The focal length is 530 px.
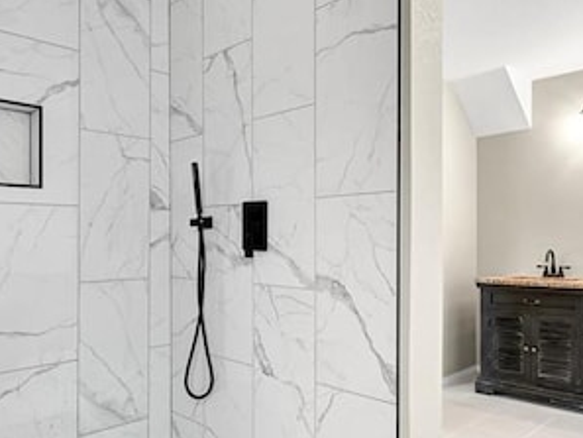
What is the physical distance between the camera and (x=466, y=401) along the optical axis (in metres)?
4.01

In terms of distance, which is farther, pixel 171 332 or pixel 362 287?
pixel 171 332

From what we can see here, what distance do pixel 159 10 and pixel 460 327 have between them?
12.1ft

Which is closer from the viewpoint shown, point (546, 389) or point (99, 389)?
point (99, 389)

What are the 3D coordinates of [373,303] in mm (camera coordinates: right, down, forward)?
(253, 266, 1625)

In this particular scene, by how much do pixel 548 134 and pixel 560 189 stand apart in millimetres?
478

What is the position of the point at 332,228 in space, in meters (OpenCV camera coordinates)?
(0.13, 0.04, 1.76)

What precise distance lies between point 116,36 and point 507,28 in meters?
2.64

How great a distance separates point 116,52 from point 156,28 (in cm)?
25

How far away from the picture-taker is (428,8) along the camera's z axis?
5.37ft

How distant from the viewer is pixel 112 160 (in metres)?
2.28

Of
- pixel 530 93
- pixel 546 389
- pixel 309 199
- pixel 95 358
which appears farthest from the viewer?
pixel 530 93

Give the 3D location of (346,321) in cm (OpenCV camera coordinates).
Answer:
(18, 34, 170)

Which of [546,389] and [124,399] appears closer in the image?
[124,399]

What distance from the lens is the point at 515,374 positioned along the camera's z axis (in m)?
4.07

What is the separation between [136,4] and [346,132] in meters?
1.28

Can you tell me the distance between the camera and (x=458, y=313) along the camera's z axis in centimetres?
473

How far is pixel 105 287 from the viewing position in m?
2.23

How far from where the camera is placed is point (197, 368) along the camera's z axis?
90.3 inches

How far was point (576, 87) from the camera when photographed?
4.45 metres

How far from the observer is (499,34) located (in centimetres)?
376

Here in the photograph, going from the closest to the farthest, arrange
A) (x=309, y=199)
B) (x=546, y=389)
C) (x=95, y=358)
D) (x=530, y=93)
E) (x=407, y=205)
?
(x=407, y=205) → (x=309, y=199) → (x=95, y=358) → (x=546, y=389) → (x=530, y=93)

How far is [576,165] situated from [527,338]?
1.50m
